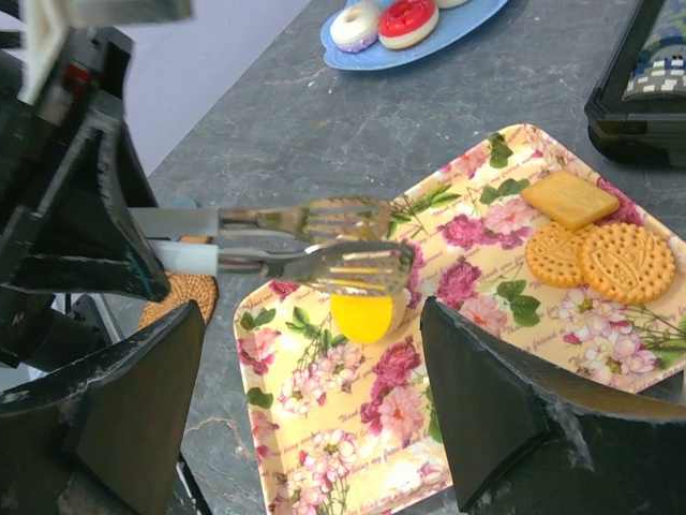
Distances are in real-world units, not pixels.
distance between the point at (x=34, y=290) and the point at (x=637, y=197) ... 35.3 centimetres
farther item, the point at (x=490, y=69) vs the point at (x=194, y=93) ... The point at (x=194, y=93)
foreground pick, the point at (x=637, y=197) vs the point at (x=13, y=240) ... The point at (x=13, y=240)
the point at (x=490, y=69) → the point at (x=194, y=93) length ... 51.3 centimetres
